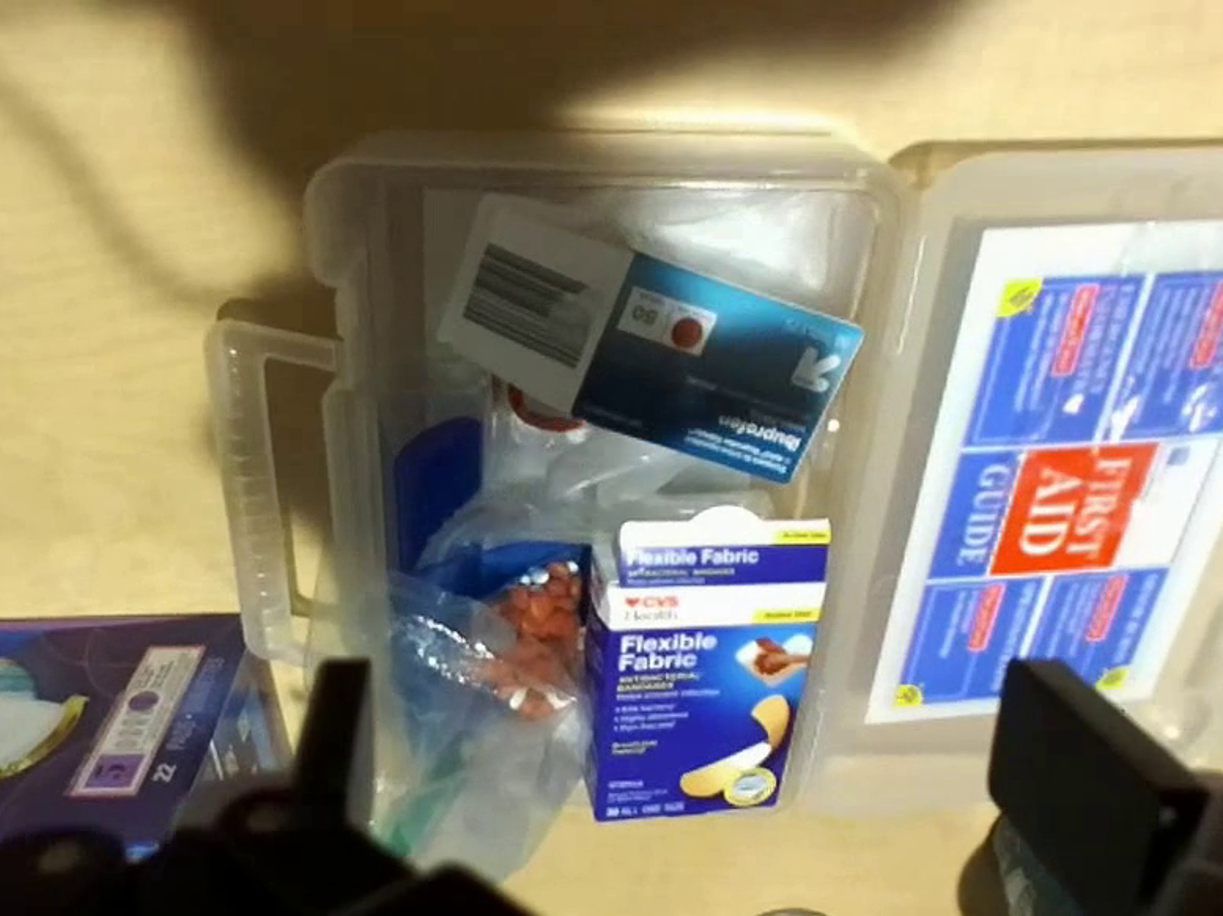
The blue box at <709, 584> has a width of eight centimetres.
